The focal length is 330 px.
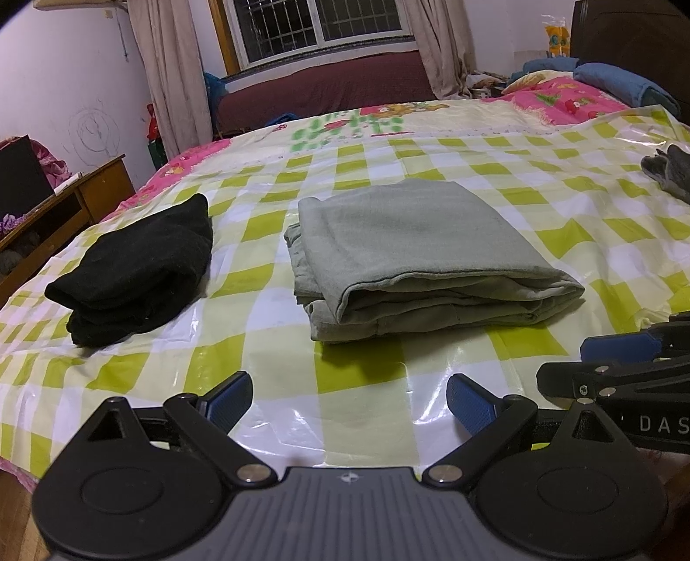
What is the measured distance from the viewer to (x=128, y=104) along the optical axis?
1.838 m

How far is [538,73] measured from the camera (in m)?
0.969

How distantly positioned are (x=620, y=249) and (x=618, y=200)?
0.484ft

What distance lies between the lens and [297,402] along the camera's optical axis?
0.192 meters

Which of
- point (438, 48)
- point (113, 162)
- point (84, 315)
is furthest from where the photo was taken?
point (438, 48)

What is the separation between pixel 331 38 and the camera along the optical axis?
200.8cm

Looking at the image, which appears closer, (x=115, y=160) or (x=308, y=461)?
(x=308, y=461)

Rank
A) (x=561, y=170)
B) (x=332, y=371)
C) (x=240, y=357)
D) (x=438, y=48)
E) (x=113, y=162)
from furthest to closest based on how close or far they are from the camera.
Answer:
(x=438, y=48) → (x=113, y=162) → (x=561, y=170) → (x=240, y=357) → (x=332, y=371)

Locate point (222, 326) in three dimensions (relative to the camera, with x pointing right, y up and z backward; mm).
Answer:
(-102, -37, -256)

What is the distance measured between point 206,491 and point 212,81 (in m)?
2.720

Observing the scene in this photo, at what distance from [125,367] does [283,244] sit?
20.8 centimetres

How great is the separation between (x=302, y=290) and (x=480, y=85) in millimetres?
2217

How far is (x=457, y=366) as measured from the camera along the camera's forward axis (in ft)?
0.581

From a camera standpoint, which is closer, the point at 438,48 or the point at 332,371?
the point at 332,371

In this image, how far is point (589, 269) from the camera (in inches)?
8.75

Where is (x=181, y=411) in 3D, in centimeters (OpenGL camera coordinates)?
(-4.6, -3.6, -7.8)

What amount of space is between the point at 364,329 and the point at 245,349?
0.317ft

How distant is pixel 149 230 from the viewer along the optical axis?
383 mm

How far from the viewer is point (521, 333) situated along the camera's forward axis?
19.4 centimetres

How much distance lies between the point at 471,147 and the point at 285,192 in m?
0.393

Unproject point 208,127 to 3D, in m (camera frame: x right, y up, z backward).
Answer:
(-1.015, 1.150, -2.096)

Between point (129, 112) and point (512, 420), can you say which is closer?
point (512, 420)

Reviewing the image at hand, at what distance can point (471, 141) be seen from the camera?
63.6cm
